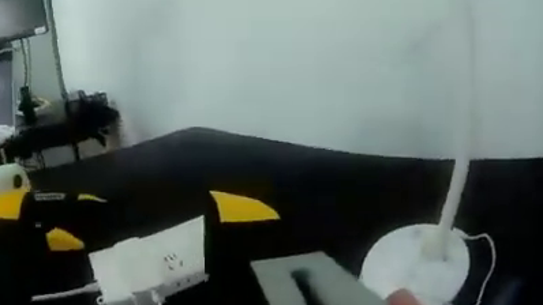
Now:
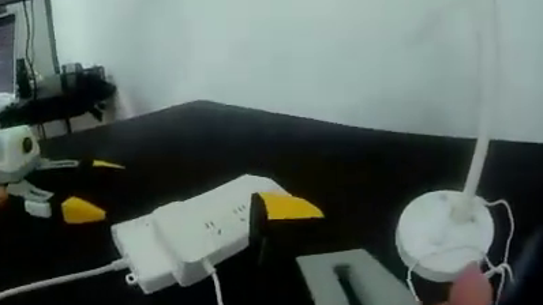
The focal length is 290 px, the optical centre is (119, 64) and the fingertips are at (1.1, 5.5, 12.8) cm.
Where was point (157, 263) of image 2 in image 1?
[121, 288]
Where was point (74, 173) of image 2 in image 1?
[62, 204]
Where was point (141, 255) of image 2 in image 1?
[107, 280]
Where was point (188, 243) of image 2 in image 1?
[146, 273]
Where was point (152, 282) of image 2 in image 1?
[117, 304]
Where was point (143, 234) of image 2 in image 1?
[114, 262]
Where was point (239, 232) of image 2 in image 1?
[197, 266]
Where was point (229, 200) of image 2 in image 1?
[193, 234]
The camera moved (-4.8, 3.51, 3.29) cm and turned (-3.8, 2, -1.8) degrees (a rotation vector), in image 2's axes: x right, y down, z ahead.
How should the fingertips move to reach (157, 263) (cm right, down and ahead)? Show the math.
In image 1: (121, 288)
Lens distortion: too large to triangulate
Depth by eye ≈ 22.1 cm
Right of the camera ≈ 3.5 cm
Down from the camera ≈ 18.5 cm
From the fingertips = (right, down, depth) - fingertips = (3.5, 18.5, 22.1) - (1.1, 5.5, 12.8) = (2.4, 13.0, 9.3) cm
Would the fingertips close on that exact spot? no
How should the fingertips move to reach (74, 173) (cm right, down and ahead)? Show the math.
In image 1: (62, 204)
Lens distortion: too large to triangulate
Depth by eye ≈ 36.3 cm
Right of the camera ≈ -6.0 cm
Down from the camera ≈ 14.5 cm
From the fingertips = (right, down, depth) - fingertips = (-6.0, 14.5, 36.3) - (1.1, 5.5, 12.8) = (-7.1, 9.0, 23.5) cm
Would the fingertips close on that exact spot? no
